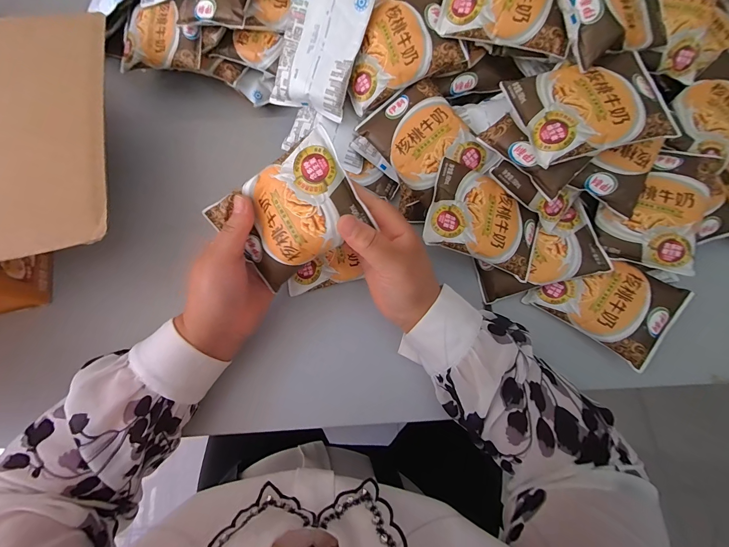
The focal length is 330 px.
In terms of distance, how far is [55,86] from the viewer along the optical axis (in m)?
0.33

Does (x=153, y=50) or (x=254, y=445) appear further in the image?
(x=254, y=445)

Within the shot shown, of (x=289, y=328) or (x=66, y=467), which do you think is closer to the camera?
(x=66, y=467)

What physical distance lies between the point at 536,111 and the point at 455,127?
8.0 centimetres

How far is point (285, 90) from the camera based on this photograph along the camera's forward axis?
379 mm

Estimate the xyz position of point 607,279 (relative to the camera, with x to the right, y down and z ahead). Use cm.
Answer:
(25.9, 0.7, 34.9)

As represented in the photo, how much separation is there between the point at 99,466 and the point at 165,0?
0.52m

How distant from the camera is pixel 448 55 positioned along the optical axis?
13.43 inches

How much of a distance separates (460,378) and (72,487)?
0.33 metres

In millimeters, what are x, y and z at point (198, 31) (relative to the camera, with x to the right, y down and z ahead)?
(-205, -299, 405)

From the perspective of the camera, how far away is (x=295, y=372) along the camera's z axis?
37.5cm

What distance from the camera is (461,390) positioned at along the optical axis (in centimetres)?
29.1

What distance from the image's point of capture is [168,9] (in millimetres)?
412

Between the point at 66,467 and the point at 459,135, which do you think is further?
the point at 459,135

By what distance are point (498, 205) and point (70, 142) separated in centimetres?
43.1

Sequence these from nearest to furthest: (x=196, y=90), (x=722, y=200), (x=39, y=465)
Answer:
(x=39, y=465) < (x=722, y=200) < (x=196, y=90)

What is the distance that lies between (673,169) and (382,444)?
0.58 meters

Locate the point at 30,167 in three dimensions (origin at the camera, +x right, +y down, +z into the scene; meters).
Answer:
(-0.320, -0.101, 0.313)

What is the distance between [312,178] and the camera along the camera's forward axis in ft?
0.88

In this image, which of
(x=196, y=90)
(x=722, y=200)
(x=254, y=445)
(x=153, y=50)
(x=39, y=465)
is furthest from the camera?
(x=254, y=445)

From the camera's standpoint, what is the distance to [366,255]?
265 mm

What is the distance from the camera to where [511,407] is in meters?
0.28

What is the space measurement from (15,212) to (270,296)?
0.777 ft
